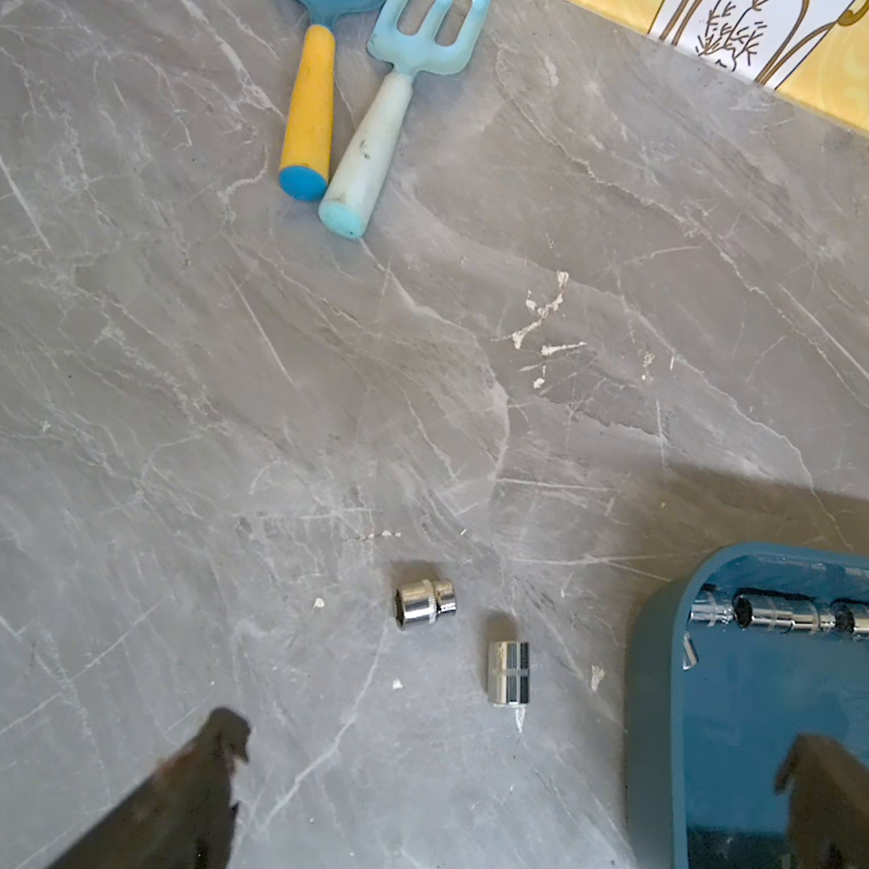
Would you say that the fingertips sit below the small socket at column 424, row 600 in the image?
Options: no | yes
yes
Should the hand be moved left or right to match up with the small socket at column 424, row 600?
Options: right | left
left
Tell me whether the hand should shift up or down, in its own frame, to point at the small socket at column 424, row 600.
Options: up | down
down
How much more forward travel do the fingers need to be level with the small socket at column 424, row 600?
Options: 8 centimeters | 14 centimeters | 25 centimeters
14 centimeters
